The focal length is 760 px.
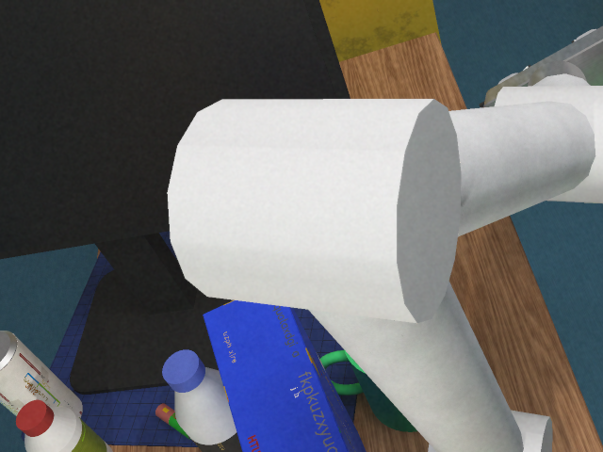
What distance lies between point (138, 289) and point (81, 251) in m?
1.244

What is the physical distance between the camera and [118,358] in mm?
829

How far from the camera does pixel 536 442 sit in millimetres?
505

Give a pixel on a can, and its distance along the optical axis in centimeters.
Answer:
[16, 374], 71.5 centimeters

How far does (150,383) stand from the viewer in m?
0.794

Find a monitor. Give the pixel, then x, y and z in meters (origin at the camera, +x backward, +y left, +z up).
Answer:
[92,144], at (-0.654, 0.180, 0.070)

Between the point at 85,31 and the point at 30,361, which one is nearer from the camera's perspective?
the point at 85,31

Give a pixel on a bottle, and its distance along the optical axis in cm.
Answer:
(201,403), 58.4 cm

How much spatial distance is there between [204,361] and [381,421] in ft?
0.666

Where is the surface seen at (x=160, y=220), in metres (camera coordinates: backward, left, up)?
(-0.723, 0.134, 0.005)

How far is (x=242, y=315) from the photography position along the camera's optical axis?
520 mm

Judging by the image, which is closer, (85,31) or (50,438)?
(85,31)

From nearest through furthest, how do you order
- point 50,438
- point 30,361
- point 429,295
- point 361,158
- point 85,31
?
point 361,158
point 429,295
point 85,31
point 50,438
point 30,361

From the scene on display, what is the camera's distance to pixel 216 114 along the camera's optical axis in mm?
244

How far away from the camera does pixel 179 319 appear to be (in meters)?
0.840

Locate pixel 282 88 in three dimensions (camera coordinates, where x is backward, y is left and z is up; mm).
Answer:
(-598, 15, 108)

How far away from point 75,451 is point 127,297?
224mm

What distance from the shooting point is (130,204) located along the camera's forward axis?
0.709 metres

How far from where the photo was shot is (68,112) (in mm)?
629

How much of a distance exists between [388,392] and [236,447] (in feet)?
0.993
